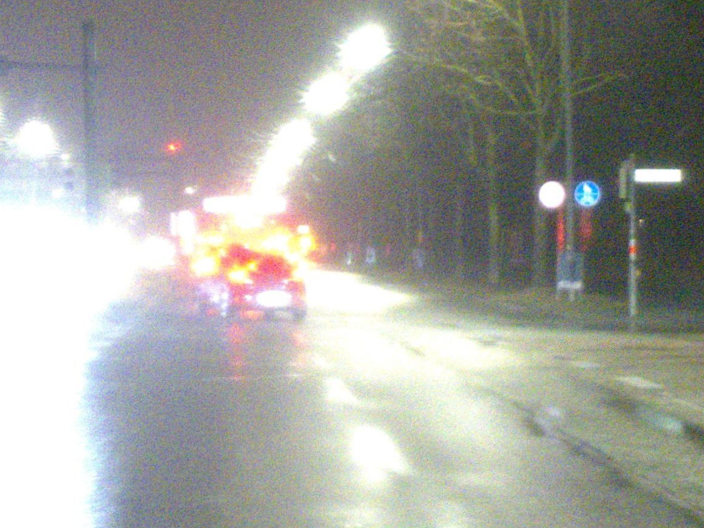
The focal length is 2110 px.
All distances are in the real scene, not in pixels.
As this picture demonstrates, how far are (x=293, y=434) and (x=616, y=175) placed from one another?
36508 mm

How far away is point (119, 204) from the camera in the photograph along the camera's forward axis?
4209 cm

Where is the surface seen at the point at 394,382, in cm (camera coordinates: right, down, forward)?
(45, 125, 2247)

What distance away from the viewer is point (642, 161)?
52.9 m

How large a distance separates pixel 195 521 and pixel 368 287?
30310mm

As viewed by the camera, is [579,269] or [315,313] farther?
[579,269]

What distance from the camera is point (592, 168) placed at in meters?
53.0

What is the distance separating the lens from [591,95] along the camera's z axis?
53.1m

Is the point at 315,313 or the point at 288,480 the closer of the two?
the point at 288,480

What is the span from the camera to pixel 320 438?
16885 mm

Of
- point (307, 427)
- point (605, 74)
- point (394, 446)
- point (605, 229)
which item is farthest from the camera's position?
point (605, 74)

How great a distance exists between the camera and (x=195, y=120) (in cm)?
4200

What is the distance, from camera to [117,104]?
137 feet

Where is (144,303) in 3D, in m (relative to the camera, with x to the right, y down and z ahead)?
(-4.15, 0.79, 42.13)

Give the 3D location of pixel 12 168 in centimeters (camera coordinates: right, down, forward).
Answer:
(-678, -188, 4182)

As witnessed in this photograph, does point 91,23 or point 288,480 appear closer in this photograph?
point 288,480

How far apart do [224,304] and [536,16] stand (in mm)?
19272

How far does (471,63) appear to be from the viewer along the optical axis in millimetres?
57580

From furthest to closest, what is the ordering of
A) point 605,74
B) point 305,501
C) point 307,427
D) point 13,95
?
point 605,74, point 13,95, point 307,427, point 305,501

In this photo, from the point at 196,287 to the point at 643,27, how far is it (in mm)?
16776

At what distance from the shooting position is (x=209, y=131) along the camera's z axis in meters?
42.0

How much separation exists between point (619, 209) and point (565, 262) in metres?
1.87

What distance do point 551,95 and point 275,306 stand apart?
1380 cm
